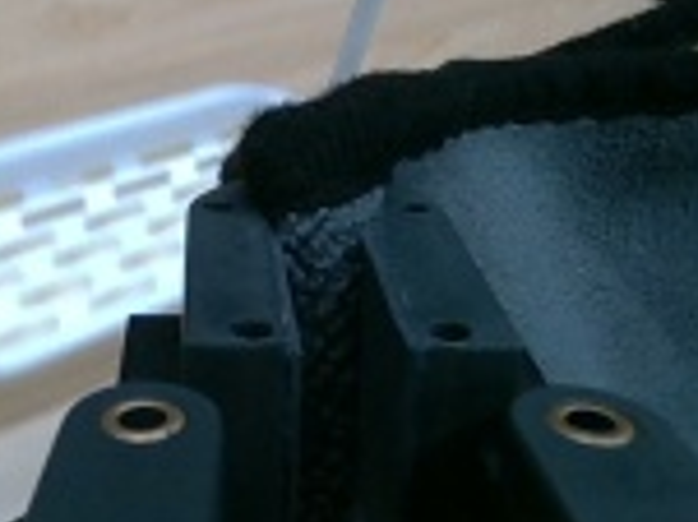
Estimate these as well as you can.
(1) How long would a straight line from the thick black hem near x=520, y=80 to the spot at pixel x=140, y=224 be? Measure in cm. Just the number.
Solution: 17.0
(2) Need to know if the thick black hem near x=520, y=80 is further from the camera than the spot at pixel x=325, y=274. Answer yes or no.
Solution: yes
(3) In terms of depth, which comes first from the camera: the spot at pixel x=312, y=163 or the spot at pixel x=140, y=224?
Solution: spot at pixel x=312, y=163
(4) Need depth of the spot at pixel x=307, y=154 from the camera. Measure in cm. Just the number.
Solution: 10.6
